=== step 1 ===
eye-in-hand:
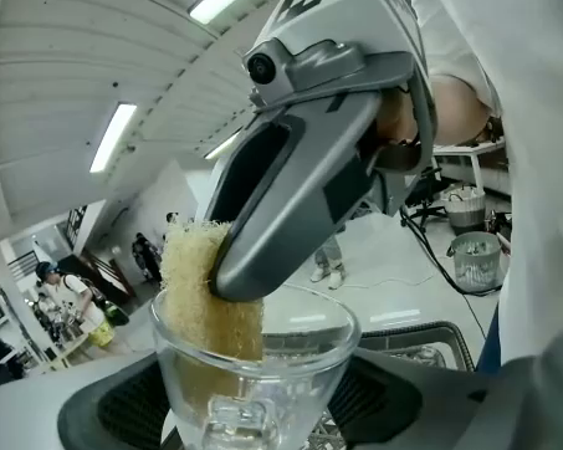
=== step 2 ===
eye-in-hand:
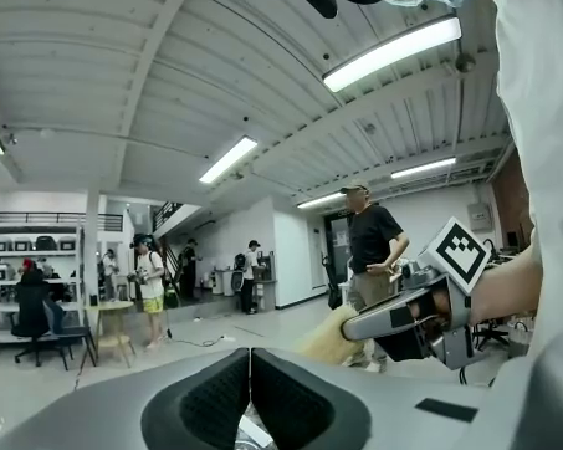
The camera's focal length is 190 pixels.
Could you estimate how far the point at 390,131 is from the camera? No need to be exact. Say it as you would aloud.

Two hundred sixty-six centimetres.

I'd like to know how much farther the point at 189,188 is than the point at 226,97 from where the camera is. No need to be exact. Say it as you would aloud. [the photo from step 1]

Eighty-seven centimetres.

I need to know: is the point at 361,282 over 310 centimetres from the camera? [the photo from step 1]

Nope.

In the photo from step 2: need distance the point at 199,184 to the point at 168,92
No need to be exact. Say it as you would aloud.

Two hundred twenty-five centimetres.

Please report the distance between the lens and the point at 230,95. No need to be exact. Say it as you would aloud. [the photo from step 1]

Two hundred eighty-six centimetres.

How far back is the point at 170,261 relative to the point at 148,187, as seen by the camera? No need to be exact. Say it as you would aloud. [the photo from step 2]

One hundred sixty-nine centimetres.

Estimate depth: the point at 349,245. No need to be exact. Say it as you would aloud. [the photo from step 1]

Two hundred fifty-seven centimetres.

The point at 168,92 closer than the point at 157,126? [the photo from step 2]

Yep.

